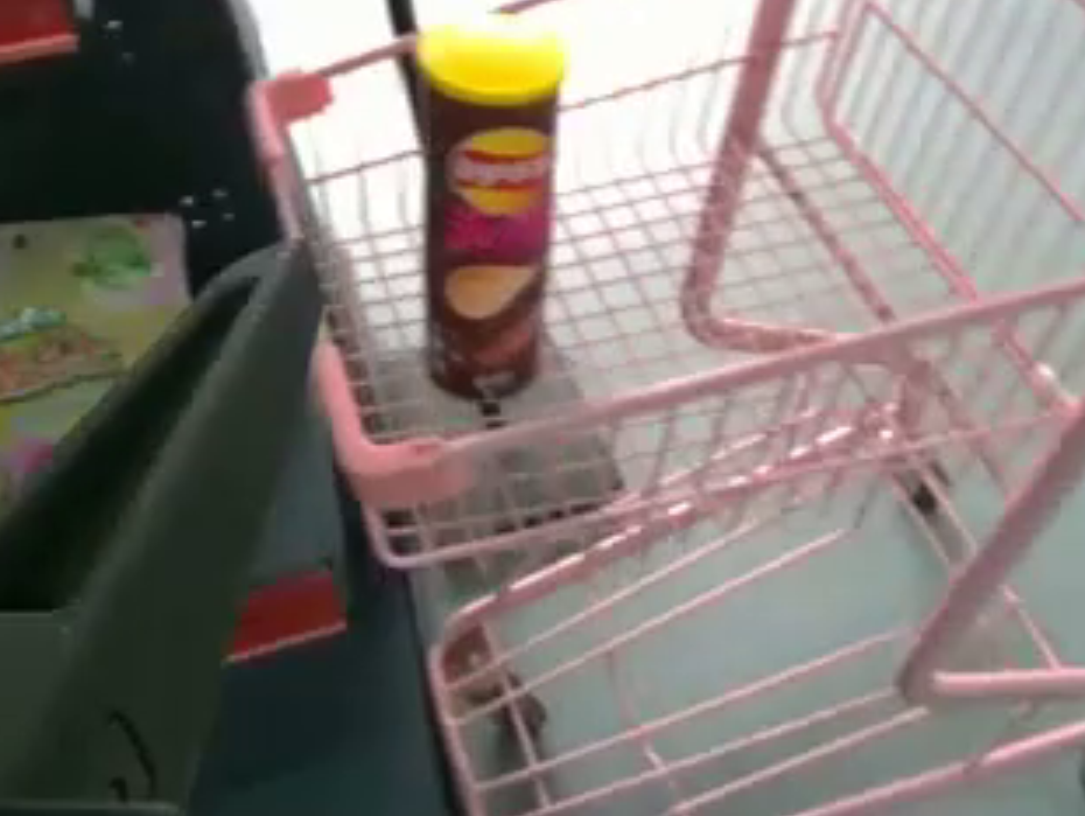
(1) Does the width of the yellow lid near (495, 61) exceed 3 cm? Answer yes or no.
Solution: Yes
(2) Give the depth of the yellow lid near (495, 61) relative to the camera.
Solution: 53.7 cm.
